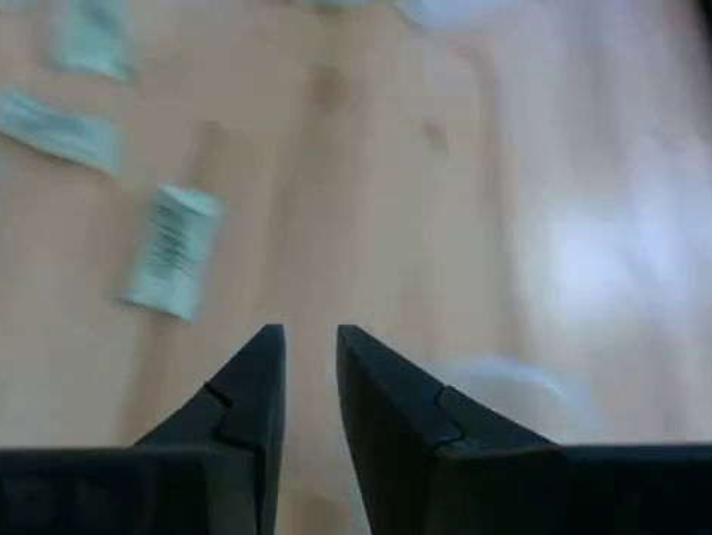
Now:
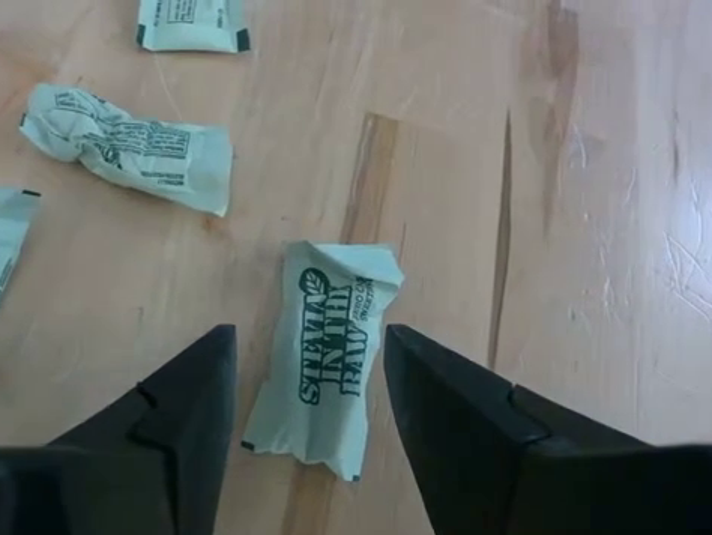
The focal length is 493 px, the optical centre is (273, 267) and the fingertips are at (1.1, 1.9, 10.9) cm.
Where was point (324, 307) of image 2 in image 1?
[169, 225]
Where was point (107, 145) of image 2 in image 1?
[38, 127]
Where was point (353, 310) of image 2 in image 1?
[183, 226]
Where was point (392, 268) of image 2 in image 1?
[211, 207]
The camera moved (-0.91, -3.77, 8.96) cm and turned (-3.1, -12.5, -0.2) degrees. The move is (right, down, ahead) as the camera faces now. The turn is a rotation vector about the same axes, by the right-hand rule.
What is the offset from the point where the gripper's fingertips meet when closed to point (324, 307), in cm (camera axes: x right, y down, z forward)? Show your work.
In image 1: (169, 225)
Lens distortion: small
Without the rotation = (169, 225) rotated by (3.1, 12.5, 0.2) degrees = (278, 199)
Parallax in y = 199 - 307 = -108 px
Pixels from centre = 199 - 267 = -68 px
Depth = (focal length * move down - pixels from centre * move ahead) / parallax = (493 * (-3.77) - (-68) * 8.96) / (-108) = (-1858.61 - (-609.28)) / (-108) = -1249.33 / (-108) = 11.6 cm
Right of the camera = (x - centre x) * depth / focal length = (324 - 273) * 11.6 / 493 = 1.2 cm
Down from the camera = (y - centre y) * depth / focal length = (307 - 267) * 11.6 / 493 = 0.9 cm
Offset = (right, down, depth) - fingertips = (1.2, 0.9, 11.6) - (1.1, 1.9, 10.9) = (0.1, -1.0, 0.7) cm
Is that point where the fingertips would close? maybe
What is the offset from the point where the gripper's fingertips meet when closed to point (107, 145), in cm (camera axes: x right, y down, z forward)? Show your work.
In image 1: (38, 127)
Lens distortion: small
Without the rotation = (38, 127) rotated by (3.1, 12.5, 0.2) degrees = (157, 109)
Parallax in x = 157 - 107 = 50 px
Pixels from centre = 157 - 273 = -116 px
Depth = (focal length * move right - pixels from centre * move ahead) / parallax = (493 * (-0.91) - (-116) * 8.96) / 50 = (-448.63 - (-1039.36)) / 50 = 590.73 / 50 = 11.8 cm
Right of the camera = (x - centre x) * depth / focal length = (107 - 273) * 11.8 / 493 = -4.0 cm
Down from the camera = (y - centre y) * depth / focal length = (145 - 267) * 11.8 / 493 = -2.9 cm
Offset = (right, down, depth) - fingertips = (-4.0, -2.9, 11.8) - (1.1, 1.9, 10.9) = (-5.1, -4.8, 0.9) cm
Is that point where the fingertips would close? no
